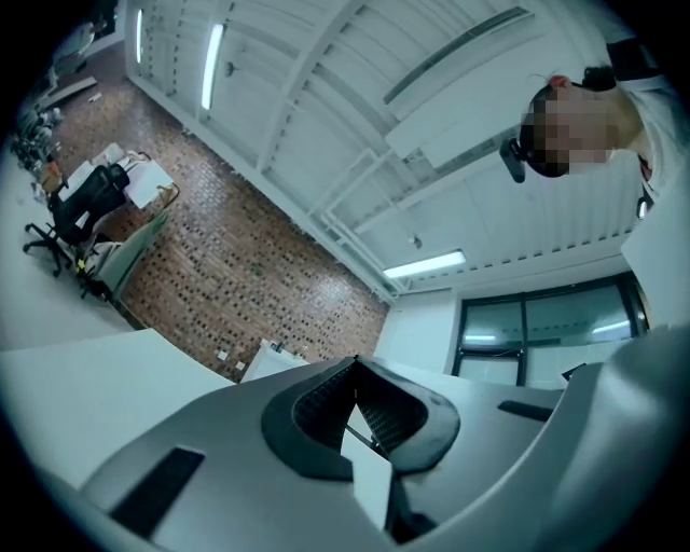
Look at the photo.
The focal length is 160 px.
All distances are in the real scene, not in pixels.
Let me check the distance from the spot at x=265, y=247 to the spot at x=375, y=248. Tell me briefly.
5.8 ft or so.
Tell me the distance between the camera and the spot at x=375, y=248. Tell me briefly.
9.3 ft from the camera.
The spot at x=265, y=247: less than 3 ft from camera? Reply YES or NO.
NO
Guess how far the spot at x=449, y=273 is from the lens. Tell me briefly.
Around 8.4 ft.
How far into the scene is the spot at x=289, y=136, counting from the camera? Tell me briefly.
Somewhere near 5.5 ft.
